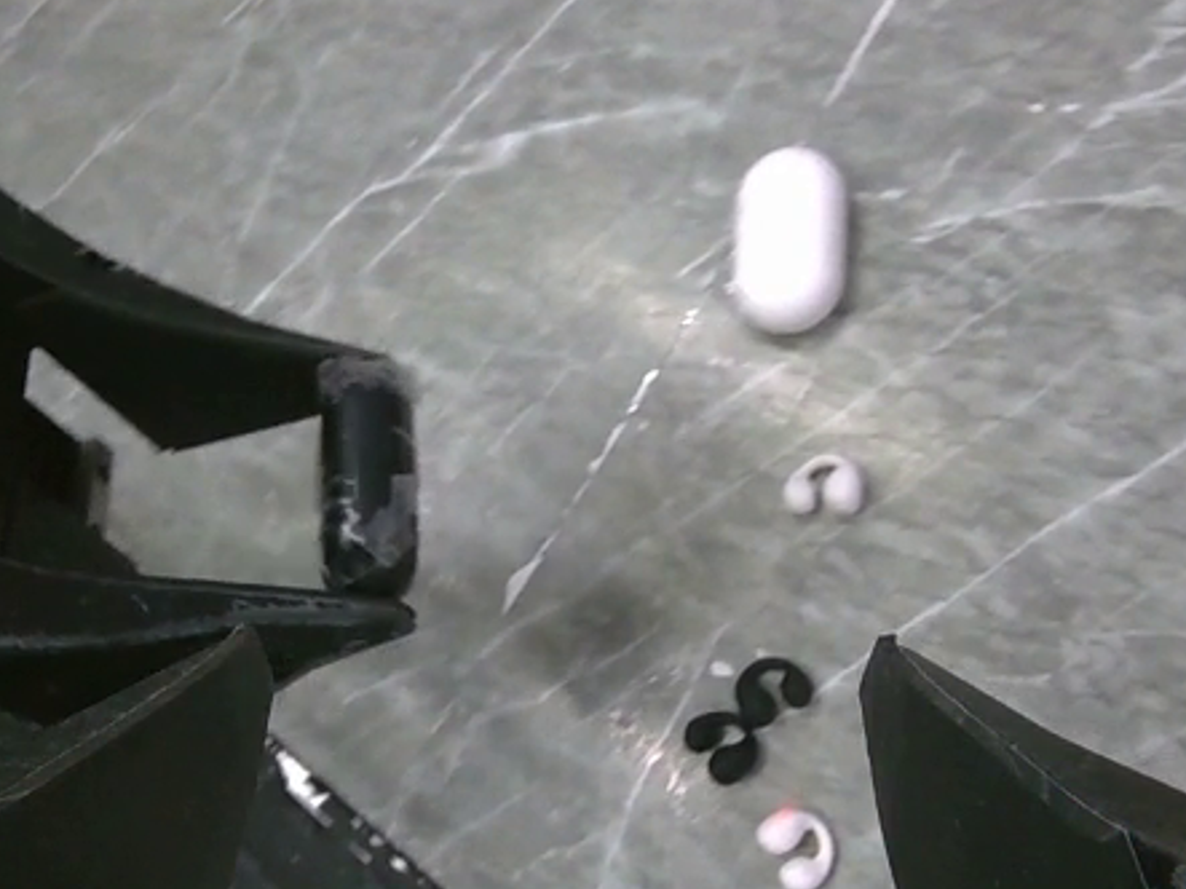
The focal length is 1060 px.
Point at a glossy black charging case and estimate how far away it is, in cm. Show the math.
Pixel: (365, 475)
Edge pixels: (322, 478), (416, 475)
Size in pixels = sqrt((416 - 322)**2 + (478 - 475)**2) = 94 px
Real size ~ 2.3 cm
Distance = focal length * real size / size in pixels = 1060 * 2.3 / 94 = 25.9 cm
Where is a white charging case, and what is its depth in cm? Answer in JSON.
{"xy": [791, 236], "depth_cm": 37.2}
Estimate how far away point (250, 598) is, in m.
0.237
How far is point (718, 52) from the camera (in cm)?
41.3
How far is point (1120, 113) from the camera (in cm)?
35.8
